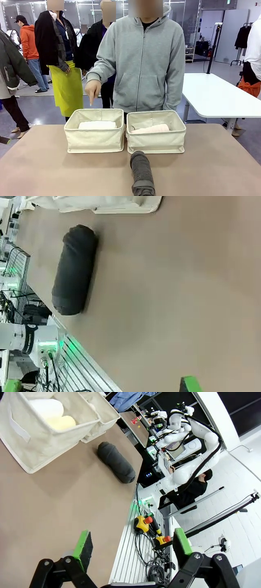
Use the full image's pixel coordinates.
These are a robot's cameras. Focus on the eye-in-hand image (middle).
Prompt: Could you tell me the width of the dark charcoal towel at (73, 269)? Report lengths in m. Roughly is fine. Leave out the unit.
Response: 0.08

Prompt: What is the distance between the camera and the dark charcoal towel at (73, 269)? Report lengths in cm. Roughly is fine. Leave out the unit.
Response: 62

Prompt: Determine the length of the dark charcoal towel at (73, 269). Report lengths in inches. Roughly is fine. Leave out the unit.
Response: 8

